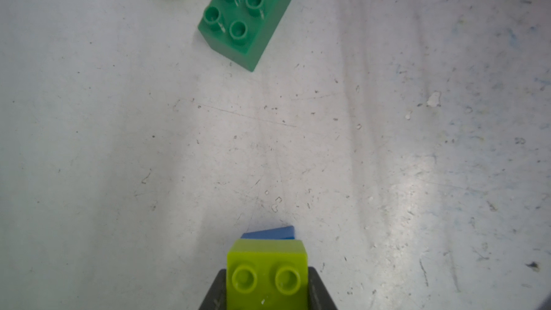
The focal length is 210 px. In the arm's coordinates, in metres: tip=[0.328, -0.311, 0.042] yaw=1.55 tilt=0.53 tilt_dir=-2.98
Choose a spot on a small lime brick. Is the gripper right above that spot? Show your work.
Small lime brick: pixel (267, 293)
Going straight down, the gripper lands at: (265, 276)
Error right in the picture: about 0.003 m
Error up in the picture: about 0.005 m (as if seen from straight overhead; perspective puts the point's pixel below the landing spot)
Picture right, in the arm's axes = (cos(yaw), sin(yaw)) = (cos(1.55), sin(1.55)) = (0.021, 1.000)
Picture up, in the arm's axes = (-sin(yaw), cos(yaw)) = (-1.000, 0.021)
Move = error right * picture right + error up * picture up = 0.003 * (0.021, 1.000) + 0.005 * (-1.000, 0.021) = (-0.005, 0.003) m
Target = tip + move = (0.328, -0.311) + (-0.005, 0.003) = (0.323, -0.308) m
Length of the move = sqrt((-0.005)^2 + 0.003^2) = 0.006 m
Lined up (within 0.02 m)? 0.006 < 0.02, so yes
